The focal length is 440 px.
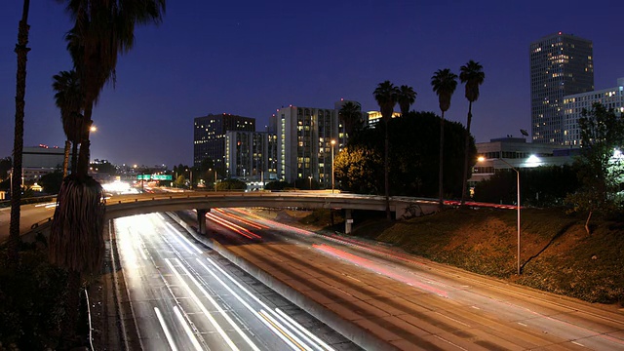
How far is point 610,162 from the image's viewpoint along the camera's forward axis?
31.2 metres

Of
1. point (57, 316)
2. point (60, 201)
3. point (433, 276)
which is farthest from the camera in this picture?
point (433, 276)

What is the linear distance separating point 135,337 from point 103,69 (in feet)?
42.0

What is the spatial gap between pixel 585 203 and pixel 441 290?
1263 cm

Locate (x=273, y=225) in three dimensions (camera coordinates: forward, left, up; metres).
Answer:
(73.50, 6.51, -8.48)

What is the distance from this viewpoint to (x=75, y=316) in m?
16.7

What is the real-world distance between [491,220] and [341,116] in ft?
134

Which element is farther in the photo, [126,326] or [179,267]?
[179,267]

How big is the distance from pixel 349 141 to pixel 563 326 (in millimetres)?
56613

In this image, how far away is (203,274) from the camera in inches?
1395

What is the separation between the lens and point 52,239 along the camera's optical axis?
48.4 feet

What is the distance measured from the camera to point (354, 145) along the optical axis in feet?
241

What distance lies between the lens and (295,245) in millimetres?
51625

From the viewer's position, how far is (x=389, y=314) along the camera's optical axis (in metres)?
24.0

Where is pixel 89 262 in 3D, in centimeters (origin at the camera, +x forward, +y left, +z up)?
(1507, 772, -302)

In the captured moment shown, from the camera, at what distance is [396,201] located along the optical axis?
6119 centimetres

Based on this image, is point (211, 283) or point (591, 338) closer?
point (591, 338)

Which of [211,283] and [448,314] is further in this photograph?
[211,283]

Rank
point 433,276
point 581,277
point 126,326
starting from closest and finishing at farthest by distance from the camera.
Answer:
1. point 126,326
2. point 581,277
3. point 433,276

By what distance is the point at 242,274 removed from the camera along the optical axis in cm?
3538

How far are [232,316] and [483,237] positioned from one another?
26721 mm

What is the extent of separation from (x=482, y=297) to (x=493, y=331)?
7.01 m

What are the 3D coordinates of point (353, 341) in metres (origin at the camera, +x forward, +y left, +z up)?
(20.06, -1.91, -7.67)
